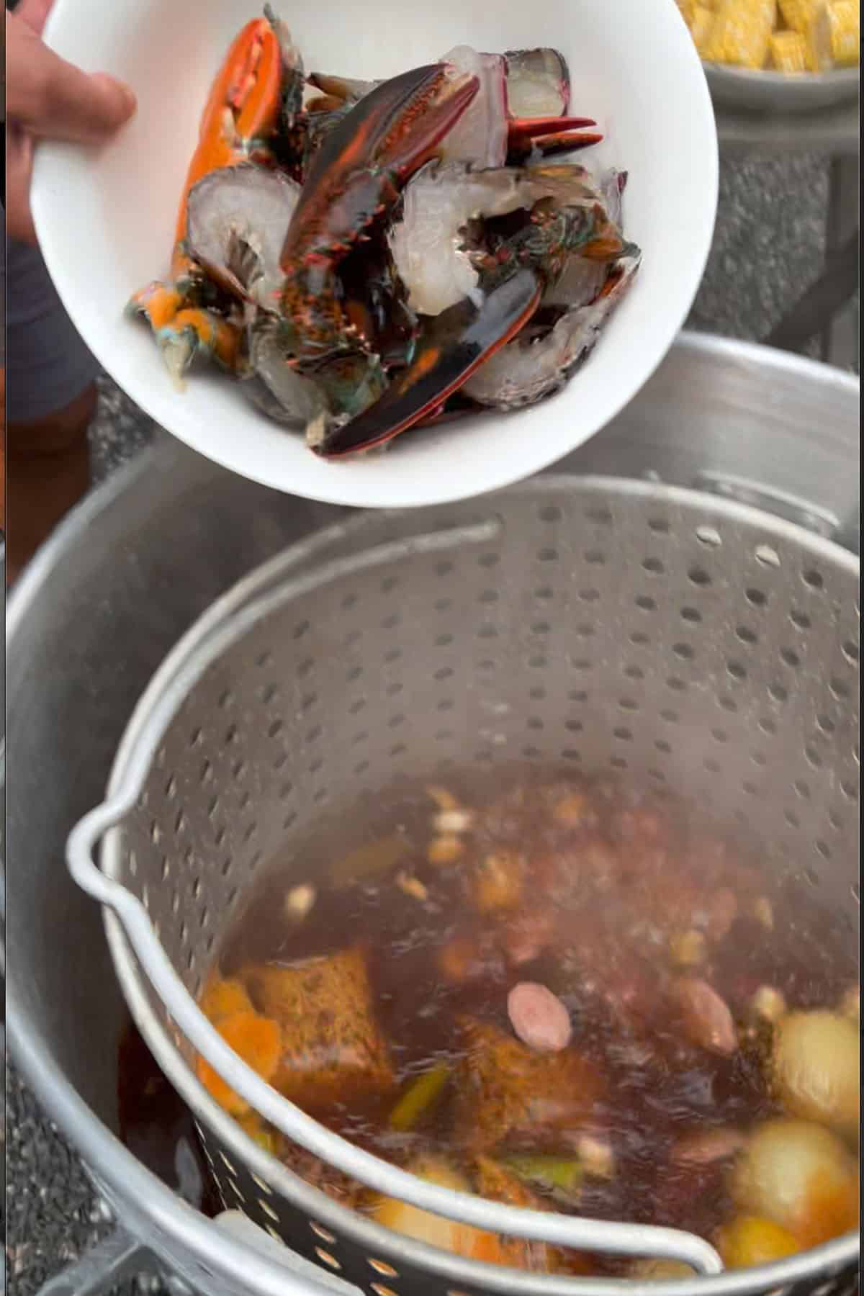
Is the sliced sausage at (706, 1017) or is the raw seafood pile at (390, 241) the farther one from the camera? The sliced sausage is the more distant one.
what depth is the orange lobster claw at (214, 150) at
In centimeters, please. About 57.3 cm.
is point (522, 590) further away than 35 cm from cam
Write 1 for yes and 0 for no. 1
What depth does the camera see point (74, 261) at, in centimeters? I'd say 54.1 cm.
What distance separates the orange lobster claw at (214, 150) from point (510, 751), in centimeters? It comes to 33.1 cm.
